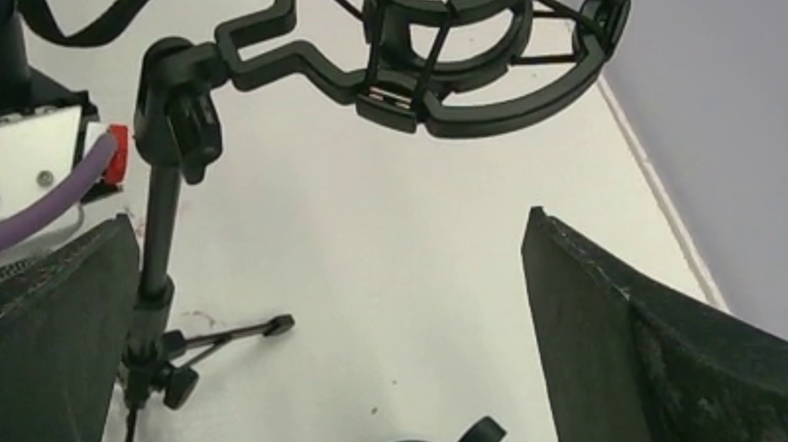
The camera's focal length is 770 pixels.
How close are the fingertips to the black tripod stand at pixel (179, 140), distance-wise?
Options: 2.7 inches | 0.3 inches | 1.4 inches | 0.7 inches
2.7 inches

